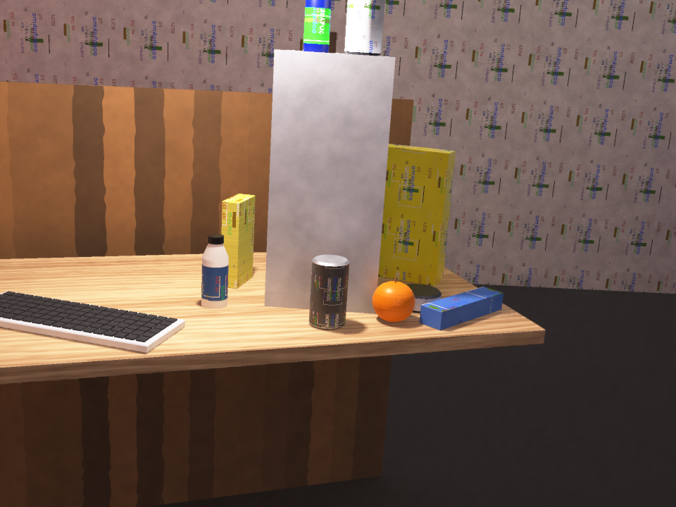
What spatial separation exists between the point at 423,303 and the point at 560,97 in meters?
2.857

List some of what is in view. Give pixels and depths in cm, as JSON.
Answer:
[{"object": "keyboard", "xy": [86, 322], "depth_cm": 125.6}]

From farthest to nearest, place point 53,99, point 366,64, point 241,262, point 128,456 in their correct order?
point 128,456, point 53,99, point 241,262, point 366,64

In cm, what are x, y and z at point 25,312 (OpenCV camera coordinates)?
(-52.8, 9.9, 128.3)

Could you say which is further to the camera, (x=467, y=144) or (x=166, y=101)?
(x=467, y=144)

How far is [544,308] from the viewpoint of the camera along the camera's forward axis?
3.874 meters

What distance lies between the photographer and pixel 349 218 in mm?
1391

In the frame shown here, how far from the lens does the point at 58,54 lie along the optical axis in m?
3.818

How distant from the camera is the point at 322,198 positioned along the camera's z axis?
4.539 feet

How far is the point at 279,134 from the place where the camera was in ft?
4.450

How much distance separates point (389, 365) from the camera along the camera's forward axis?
7.031ft

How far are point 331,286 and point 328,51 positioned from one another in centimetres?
43.8

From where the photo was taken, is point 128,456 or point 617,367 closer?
point 128,456

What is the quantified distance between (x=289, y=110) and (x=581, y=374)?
215.3 cm

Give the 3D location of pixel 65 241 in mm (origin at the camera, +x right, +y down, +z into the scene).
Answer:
(-636, -27, 1768)

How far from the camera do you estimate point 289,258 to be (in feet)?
4.640

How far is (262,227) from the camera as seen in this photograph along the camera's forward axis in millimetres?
1914

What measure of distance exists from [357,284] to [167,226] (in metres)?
0.622
